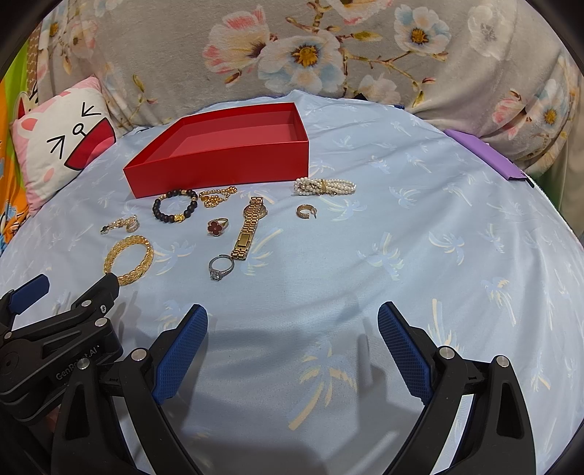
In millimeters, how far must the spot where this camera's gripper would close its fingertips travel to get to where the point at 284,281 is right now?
35

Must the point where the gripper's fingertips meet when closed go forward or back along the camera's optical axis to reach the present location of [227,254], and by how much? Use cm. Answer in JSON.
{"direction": "forward", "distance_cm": 5.2}

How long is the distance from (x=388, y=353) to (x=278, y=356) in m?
0.068

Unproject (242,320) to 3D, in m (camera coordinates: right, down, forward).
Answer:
(-0.033, 0.049, 0.140)

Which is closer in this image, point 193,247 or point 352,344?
point 352,344

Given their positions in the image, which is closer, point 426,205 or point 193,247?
point 193,247

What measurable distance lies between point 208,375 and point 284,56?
63.2 centimetres

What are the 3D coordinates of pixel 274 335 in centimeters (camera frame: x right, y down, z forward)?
(-1.2, 5.5, 13.2)

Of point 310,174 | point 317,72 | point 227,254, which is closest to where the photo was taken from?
point 227,254

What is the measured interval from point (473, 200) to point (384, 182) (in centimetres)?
14.7

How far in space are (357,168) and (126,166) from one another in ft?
1.018

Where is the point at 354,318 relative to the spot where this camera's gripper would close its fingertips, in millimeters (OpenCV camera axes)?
(39, 11, 9)

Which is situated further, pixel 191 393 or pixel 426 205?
pixel 426 205

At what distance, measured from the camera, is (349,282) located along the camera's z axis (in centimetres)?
15.9

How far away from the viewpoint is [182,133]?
390 mm

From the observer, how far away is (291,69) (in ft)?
1.489

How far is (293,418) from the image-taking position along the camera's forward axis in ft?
0.315

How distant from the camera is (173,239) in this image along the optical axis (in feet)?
0.641

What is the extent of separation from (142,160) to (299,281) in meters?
0.293

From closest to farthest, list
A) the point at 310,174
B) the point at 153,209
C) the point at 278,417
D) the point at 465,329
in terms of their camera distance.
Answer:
the point at 278,417
the point at 465,329
the point at 153,209
the point at 310,174

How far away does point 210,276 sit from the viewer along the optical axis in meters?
0.165

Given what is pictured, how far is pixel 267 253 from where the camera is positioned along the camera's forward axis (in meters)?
0.182

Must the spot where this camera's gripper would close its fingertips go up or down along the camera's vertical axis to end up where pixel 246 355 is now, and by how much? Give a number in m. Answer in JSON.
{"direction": "down", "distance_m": 0.029}

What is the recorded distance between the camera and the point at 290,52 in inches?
16.16

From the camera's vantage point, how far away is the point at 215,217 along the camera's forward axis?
0.710ft

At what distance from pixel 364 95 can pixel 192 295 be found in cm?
63.9

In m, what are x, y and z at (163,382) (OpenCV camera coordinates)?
(-0.046, 0.049, 0.060)
